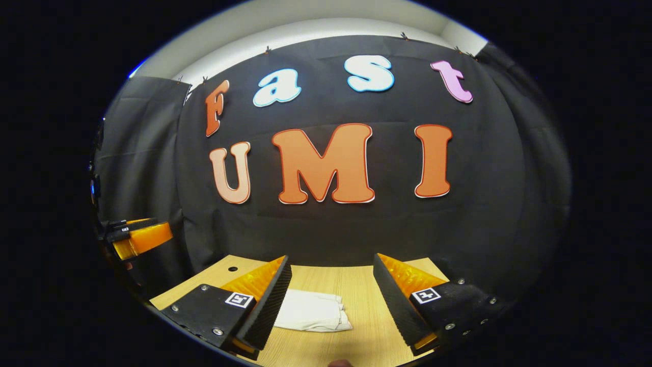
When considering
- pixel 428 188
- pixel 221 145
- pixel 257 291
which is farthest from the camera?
pixel 221 145

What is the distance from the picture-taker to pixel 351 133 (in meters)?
0.530

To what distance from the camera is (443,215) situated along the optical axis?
54.9 centimetres

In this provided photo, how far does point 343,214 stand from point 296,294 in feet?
1.330

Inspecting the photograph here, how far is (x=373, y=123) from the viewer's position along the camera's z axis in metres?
0.519

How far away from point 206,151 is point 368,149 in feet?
2.644

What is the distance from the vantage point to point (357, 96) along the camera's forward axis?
20.01 inches

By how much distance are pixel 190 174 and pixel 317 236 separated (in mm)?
793

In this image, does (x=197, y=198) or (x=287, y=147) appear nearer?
(x=287, y=147)

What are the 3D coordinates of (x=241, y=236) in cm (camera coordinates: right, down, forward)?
(-44.5, 28.6, 72.7)

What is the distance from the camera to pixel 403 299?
0.066m

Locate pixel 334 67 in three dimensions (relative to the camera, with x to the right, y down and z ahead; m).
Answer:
(0.032, -0.555, 0.495)

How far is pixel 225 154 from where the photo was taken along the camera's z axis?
2.135ft

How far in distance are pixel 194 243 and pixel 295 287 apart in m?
0.680

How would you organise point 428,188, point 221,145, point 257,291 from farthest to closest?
point 221,145 → point 428,188 → point 257,291

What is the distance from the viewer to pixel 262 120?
1.920 ft

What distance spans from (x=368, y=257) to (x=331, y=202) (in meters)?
0.331

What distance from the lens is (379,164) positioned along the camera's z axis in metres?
0.544

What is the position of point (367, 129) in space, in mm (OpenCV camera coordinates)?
(139, -229, 521)

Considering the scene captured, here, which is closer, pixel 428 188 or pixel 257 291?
pixel 257 291

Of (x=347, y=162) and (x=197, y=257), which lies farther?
(x=197, y=257)

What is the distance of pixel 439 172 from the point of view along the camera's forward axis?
514mm

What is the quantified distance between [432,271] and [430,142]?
629mm
